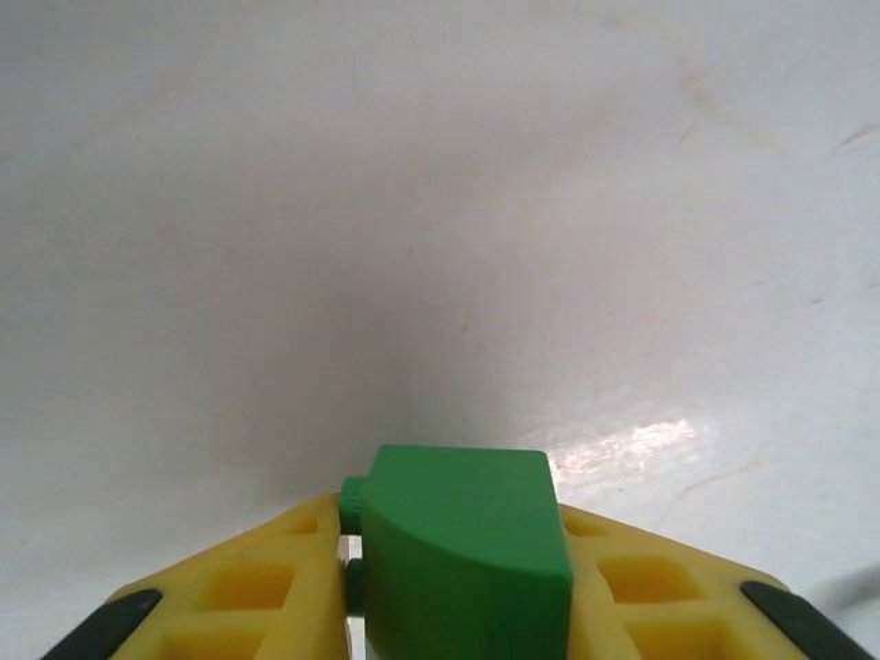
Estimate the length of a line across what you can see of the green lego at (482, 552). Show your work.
Physical size ~ 2.9 cm
Opposite edges: (363, 552), (567, 552)
Size in pixels = 567 - 363 = 204 px
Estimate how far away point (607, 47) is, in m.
0.12
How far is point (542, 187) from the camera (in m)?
0.12
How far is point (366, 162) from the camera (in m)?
0.11
